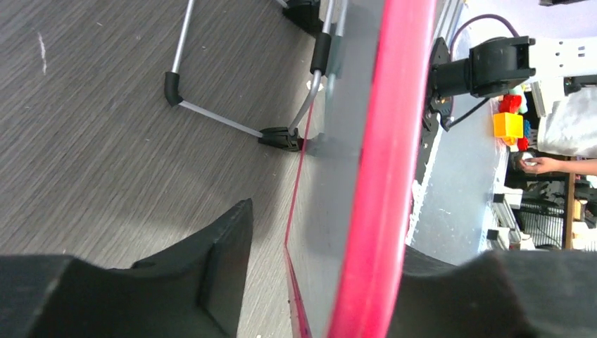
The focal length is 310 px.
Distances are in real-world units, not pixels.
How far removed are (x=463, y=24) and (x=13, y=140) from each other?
2.732 feet

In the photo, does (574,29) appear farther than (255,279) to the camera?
Yes

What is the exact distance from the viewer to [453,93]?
555 mm

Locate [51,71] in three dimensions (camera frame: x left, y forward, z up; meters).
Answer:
(0.159, 0.193, 0.064)

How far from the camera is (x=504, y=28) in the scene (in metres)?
0.744

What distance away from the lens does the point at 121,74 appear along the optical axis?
0.726 ft

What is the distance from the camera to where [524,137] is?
0.947 meters

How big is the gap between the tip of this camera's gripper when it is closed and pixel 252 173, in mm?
157

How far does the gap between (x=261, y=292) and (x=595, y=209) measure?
3.348 meters

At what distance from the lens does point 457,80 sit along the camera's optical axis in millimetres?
532

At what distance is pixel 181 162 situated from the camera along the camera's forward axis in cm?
25.2

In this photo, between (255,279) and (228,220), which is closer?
(228,220)

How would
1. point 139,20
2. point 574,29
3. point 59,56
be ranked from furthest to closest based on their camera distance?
point 574,29
point 139,20
point 59,56

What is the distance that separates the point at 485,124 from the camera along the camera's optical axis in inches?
32.42

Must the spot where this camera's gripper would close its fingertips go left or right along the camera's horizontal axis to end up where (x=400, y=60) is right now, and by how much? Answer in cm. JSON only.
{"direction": "right", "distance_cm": 1.7}

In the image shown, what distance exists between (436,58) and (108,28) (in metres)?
0.550

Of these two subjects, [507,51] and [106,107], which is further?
[507,51]

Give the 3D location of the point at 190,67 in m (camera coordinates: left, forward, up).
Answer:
(0.091, 0.257, 0.088)

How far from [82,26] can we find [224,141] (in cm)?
13.0

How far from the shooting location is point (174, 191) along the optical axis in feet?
0.810

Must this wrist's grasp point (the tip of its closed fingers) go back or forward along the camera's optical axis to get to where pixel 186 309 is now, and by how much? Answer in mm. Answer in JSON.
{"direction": "back", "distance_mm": 86}

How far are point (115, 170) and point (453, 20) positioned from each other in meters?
0.743

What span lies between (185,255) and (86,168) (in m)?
0.172

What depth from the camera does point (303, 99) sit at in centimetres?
35.0

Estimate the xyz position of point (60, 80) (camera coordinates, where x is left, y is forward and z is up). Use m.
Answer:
(0.156, 0.197, 0.059)

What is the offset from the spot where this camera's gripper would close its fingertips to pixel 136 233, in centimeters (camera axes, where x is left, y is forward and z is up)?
(11.9, 7.7, -2.9)

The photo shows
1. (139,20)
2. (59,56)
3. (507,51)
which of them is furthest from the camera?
(507,51)
